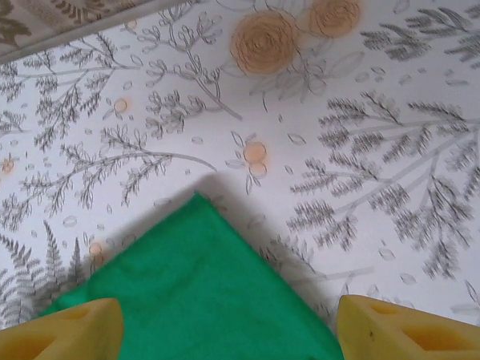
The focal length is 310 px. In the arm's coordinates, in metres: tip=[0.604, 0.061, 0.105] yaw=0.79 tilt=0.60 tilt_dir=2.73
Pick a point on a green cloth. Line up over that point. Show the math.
Green cloth: pixel (213, 318)
Going straight down, the gripper lands at: (262, 276)
Error right in the image ≈ -0.028 m
Error up in the image ≈ -0.025 m
Image right, in the arm's axes = (cos(yaw), sin(yaw)) = (cos(0.79), sin(0.79)) = (0.704, 0.710)
Image up, in the arm's axes = (-sin(yaw), cos(yaw)) = (-0.710, 0.704)
Move = error right × image right + error up × image up = -0.028 × (0.704, 0.710) + (-0.025) × (-0.710, 0.704) = (-0.002, -0.037) m
Target = tip + move = (0.604, 0.061) + (-0.002, -0.037) = (0.602, 0.024) m
Distance to move = √((-0.002)² + (-0.037)²) = 0.037 m
Already lined up (within 0.02 m)? 0.037 ≥ 0.02, so no
